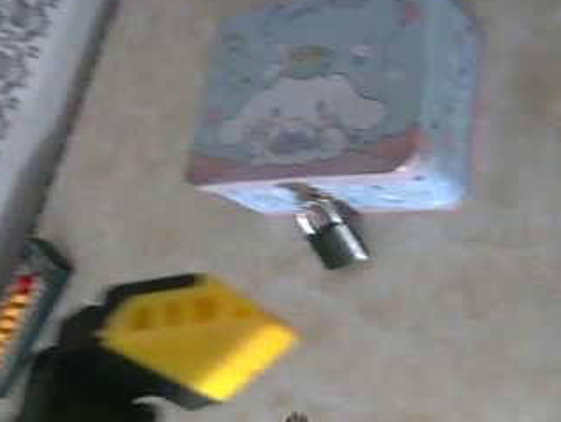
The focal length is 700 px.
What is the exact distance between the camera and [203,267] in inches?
21.36

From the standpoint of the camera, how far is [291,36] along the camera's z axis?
0.45 metres

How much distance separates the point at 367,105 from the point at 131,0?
430 millimetres

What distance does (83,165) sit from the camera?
2.275ft

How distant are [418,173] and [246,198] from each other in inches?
5.59

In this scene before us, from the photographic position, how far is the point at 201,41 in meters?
0.63

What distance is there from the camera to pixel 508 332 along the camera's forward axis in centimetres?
37.7

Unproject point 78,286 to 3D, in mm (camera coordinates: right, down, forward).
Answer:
(-184, 70, 637)

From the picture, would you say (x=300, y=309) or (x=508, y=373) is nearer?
(x=508, y=373)

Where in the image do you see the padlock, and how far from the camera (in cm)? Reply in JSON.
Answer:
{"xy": [332, 233], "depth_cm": 44.3}

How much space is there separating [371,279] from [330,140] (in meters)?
0.10

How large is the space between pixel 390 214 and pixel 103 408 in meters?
0.26

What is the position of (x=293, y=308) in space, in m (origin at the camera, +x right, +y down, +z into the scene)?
(0.009, 0.067, 0.475)

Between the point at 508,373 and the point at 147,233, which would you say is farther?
the point at 147,233

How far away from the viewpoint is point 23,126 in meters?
0.76

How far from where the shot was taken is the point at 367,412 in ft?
1.36

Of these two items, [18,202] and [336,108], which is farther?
[18,202]

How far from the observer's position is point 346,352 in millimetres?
438
